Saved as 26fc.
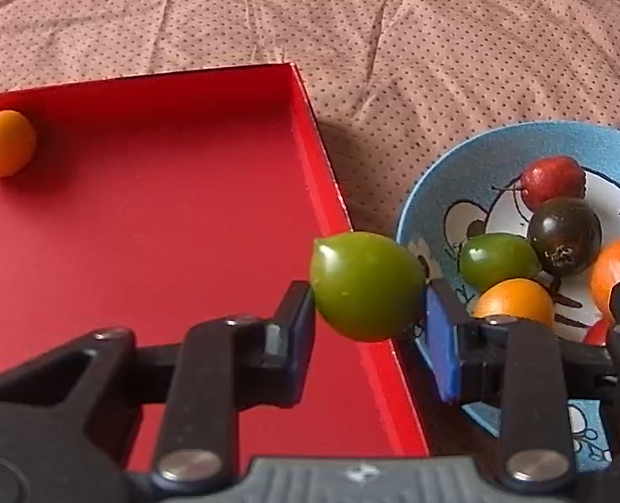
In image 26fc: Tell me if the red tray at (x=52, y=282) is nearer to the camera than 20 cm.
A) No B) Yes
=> A)
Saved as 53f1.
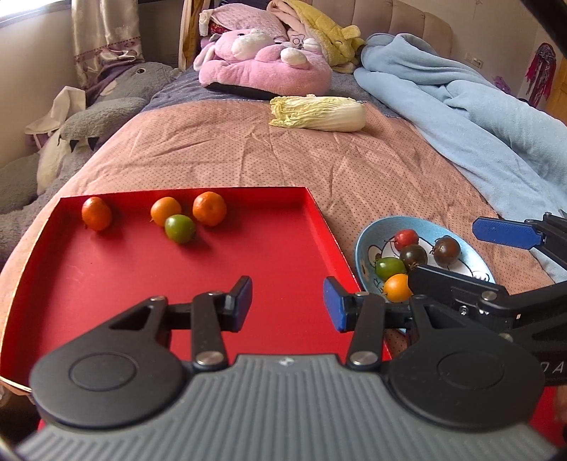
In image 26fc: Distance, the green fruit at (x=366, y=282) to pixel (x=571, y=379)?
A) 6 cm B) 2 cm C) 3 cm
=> A)
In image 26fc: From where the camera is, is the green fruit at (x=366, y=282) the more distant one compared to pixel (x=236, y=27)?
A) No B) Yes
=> A)
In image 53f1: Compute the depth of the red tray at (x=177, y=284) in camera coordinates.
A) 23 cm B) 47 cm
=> A)
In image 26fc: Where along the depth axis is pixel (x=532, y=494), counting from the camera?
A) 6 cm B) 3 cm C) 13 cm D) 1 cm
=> A)
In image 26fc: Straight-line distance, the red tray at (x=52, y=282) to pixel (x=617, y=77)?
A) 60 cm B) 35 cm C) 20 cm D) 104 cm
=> B)
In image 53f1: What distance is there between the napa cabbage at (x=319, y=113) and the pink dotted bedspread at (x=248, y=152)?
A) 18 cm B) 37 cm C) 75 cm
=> A)
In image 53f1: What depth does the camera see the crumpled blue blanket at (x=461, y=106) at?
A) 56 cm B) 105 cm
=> A)
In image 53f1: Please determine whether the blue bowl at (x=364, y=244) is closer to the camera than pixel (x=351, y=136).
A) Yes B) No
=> A)
